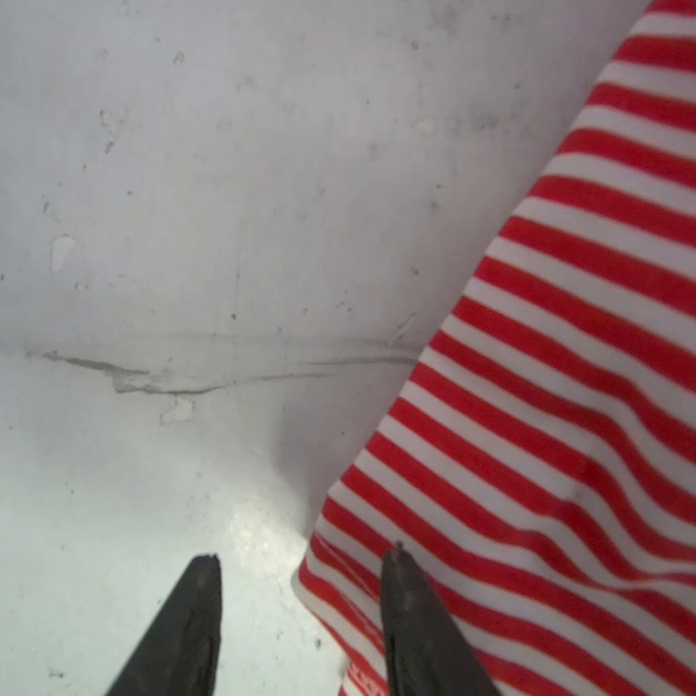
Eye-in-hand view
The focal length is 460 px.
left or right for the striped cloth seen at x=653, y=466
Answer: right
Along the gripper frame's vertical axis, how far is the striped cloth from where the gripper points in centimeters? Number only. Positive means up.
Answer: 2.8
